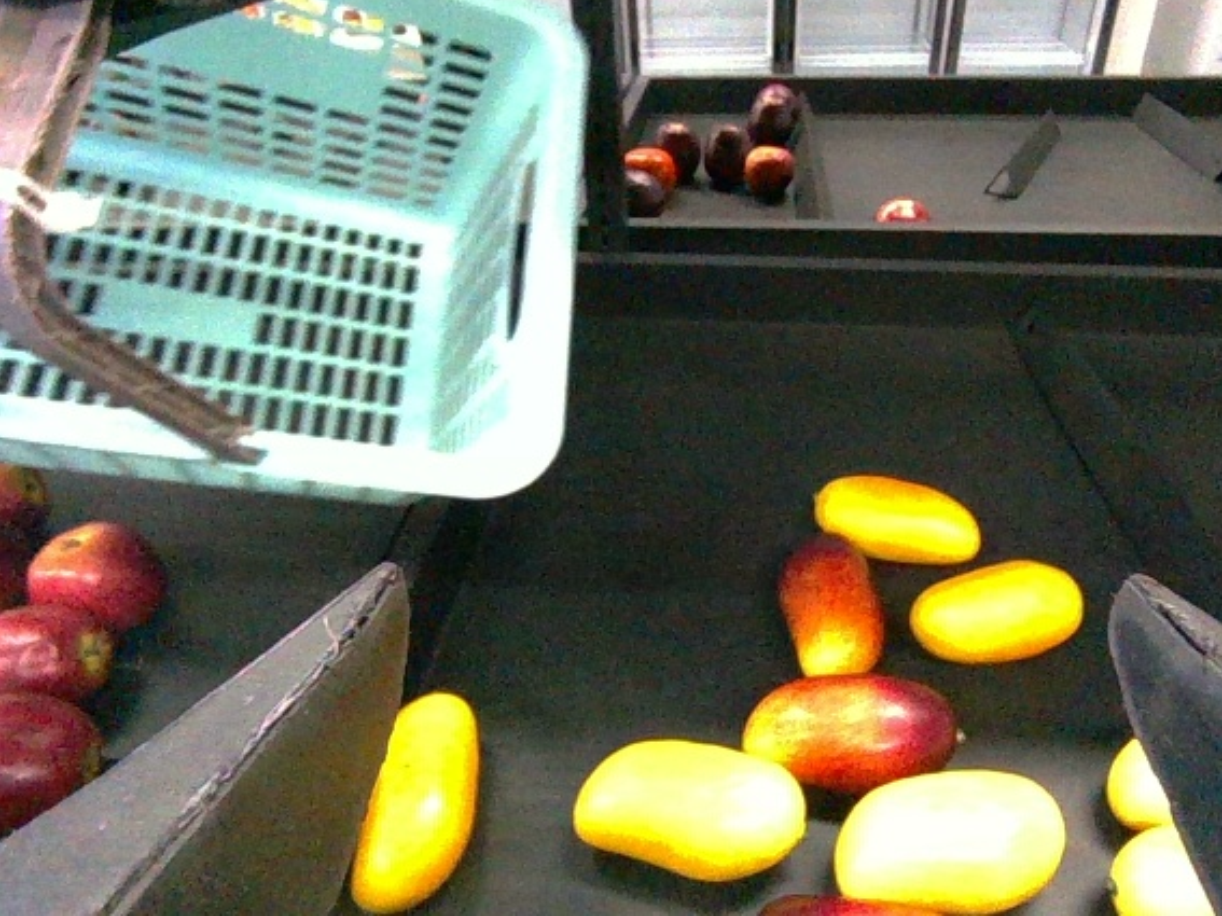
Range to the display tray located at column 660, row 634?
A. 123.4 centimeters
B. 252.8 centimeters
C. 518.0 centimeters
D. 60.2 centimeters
D
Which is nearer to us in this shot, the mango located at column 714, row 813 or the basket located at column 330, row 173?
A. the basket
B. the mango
B
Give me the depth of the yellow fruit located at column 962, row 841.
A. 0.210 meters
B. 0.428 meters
B
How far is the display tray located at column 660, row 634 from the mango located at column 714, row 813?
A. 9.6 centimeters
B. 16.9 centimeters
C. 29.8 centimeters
B
